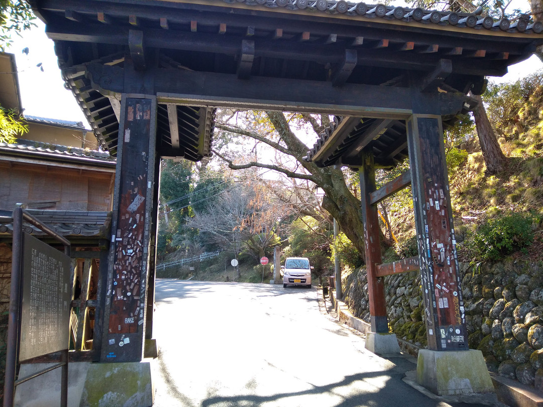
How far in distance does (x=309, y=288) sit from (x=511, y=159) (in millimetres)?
15803

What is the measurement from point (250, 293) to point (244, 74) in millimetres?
14028

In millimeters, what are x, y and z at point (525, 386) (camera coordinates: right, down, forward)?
(3224, 2319, 4803)

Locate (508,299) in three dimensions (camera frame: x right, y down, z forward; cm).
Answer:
(369, 150, 590)

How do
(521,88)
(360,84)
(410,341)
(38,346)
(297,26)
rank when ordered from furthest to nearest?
(521,88) > (410,341) > (360,84) > (297,26) > (38,346)

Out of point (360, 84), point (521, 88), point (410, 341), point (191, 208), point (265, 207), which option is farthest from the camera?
point (191, 208)

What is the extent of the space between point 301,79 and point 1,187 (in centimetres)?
780

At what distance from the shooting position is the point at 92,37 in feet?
16.0

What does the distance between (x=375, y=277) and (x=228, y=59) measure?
5.16 meters

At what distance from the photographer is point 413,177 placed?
582cm

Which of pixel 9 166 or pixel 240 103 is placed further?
pixel 9 166

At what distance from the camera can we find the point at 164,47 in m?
5.12

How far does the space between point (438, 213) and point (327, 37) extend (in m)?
2.97

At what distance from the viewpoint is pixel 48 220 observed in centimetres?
507

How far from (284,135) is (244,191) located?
63.5 ft

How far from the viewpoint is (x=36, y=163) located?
29.1 feet

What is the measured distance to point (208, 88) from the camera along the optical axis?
545 cm

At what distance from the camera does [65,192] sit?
9.56 meters

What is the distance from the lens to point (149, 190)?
5.03 meters

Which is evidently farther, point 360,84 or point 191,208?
point 191,208

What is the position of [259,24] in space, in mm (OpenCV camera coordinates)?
(-149, -2296, 4859)

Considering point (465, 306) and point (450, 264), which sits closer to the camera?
point (450, 264)

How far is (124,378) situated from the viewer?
446 cm
